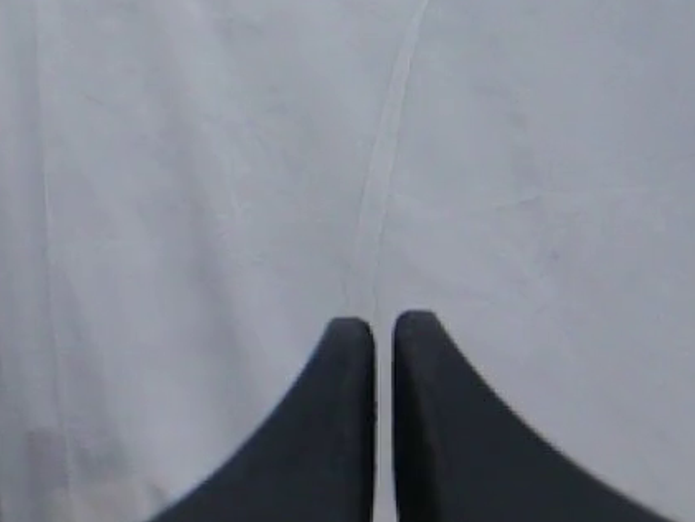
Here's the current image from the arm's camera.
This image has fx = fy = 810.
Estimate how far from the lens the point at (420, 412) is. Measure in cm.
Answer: 8.8 cm
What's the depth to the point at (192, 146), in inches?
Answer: 29.8 in
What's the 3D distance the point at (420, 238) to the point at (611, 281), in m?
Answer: 0.166 m
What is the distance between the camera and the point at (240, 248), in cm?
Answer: 77.3 cm
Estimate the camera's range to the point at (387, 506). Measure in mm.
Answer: 780 mm
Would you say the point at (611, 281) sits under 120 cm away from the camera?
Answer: yes
